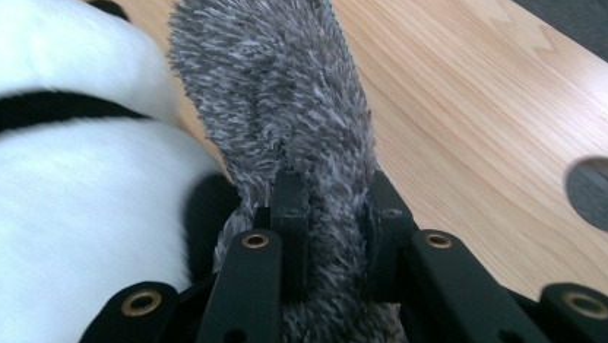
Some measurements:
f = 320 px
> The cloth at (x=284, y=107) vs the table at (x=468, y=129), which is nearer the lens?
cloth
